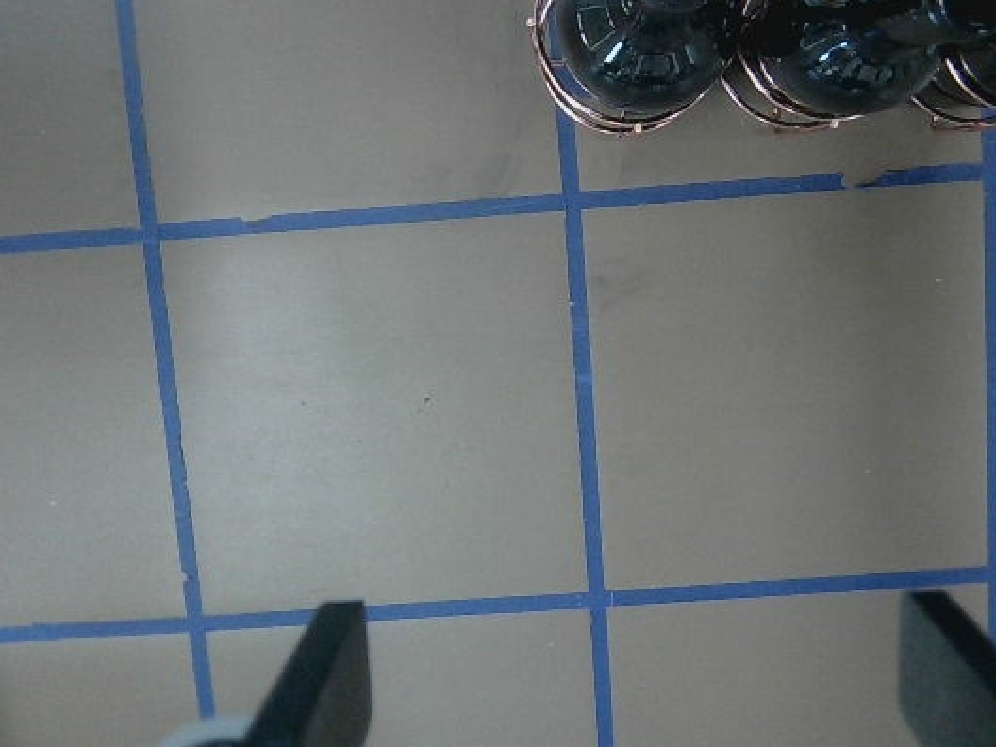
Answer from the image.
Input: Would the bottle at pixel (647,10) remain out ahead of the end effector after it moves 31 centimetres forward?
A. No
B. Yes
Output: A
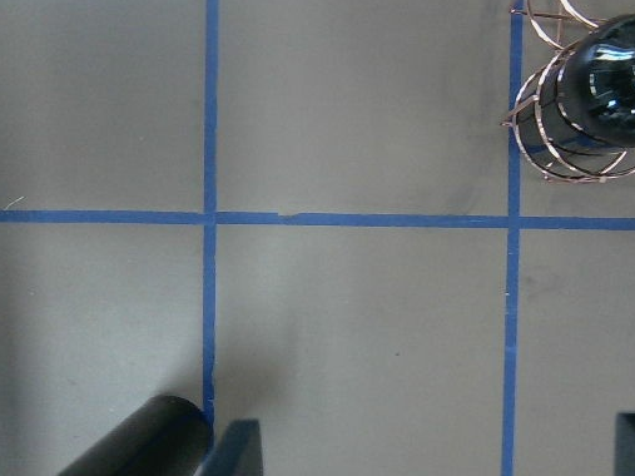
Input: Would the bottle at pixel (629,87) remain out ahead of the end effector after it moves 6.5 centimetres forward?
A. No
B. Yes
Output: B
